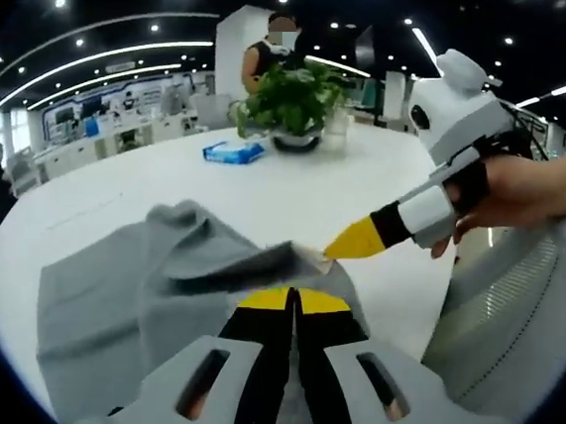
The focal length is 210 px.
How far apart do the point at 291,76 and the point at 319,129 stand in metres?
0.185

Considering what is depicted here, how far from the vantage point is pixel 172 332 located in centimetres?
14.9

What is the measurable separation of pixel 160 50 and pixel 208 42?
129.4cm

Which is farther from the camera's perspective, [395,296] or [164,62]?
[164,62]

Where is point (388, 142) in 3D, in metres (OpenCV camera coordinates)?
(0.544, -0.356, 0.949)

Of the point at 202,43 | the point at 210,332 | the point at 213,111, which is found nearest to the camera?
the point at 210,332

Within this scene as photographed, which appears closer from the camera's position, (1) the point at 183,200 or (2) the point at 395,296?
(2) the point at 395,296

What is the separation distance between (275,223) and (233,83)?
377.2 cm

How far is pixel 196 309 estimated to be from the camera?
6.73 inches

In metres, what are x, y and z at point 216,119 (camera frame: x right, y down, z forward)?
(-0.821, -1.121, 2.306)

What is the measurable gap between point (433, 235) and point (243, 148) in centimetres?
55.7

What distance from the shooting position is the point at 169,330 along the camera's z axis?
15.0 centimetres

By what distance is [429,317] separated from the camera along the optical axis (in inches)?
6.38

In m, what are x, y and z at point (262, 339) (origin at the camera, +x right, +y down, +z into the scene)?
(-0.008, 0.046, 0.066)

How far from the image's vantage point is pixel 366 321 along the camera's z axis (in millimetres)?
172

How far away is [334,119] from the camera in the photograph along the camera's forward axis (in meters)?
0.618

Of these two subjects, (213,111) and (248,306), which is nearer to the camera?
(248,306)

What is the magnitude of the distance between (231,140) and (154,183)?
1.557ft

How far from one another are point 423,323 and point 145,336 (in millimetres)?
271

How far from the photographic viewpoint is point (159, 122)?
2.129 m

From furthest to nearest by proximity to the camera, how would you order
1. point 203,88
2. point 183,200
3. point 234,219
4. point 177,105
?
point 203,88
point 177,105
point 183,200
point 234,219

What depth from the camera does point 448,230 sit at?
10.4cm

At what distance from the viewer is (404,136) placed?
123.4 centimetres
